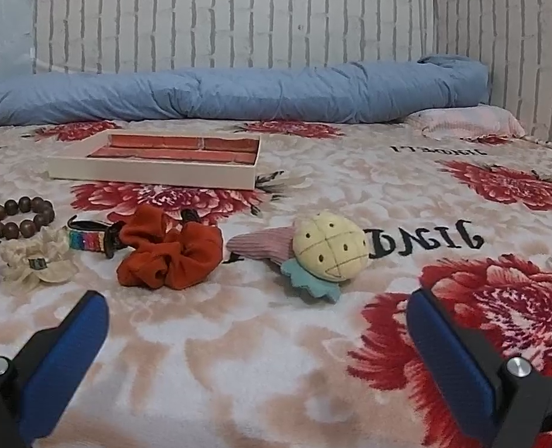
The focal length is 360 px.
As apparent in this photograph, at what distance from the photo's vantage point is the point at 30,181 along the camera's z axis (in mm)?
462

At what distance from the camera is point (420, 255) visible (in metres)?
0.33

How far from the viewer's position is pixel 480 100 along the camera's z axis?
1.06 m

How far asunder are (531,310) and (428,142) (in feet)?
2.49

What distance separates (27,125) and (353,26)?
4.390ft

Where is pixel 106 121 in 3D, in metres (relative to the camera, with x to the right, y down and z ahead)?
(-0.499, -0.294, 0.950)

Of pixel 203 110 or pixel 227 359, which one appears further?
pixel 203 110

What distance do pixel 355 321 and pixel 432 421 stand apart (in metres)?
0.09

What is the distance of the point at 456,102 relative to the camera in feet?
3.38

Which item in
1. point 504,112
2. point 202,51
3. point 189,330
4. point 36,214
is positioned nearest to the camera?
point 189,330

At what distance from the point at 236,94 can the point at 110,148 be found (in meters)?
0.47

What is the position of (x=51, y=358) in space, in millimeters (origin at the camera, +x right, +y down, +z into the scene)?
(-53, 34, 71)

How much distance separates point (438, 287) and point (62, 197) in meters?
0.45

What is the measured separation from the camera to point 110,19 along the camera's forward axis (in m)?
1.20

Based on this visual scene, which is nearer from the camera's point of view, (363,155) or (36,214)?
(36,214)

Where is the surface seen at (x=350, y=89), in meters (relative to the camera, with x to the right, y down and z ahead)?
(0.234, -0.409, 1.044)

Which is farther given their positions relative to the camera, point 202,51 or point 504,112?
point 202,51

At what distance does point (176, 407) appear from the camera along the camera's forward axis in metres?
0.16

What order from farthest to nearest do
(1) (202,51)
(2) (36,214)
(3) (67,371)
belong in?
(1) (202,51)
(2) (36,214)
(3) (67,371)

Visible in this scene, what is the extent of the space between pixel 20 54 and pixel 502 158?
1.84 m

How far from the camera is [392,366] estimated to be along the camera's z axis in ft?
0.64

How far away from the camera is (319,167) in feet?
1.95

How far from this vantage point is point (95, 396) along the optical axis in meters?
0.15
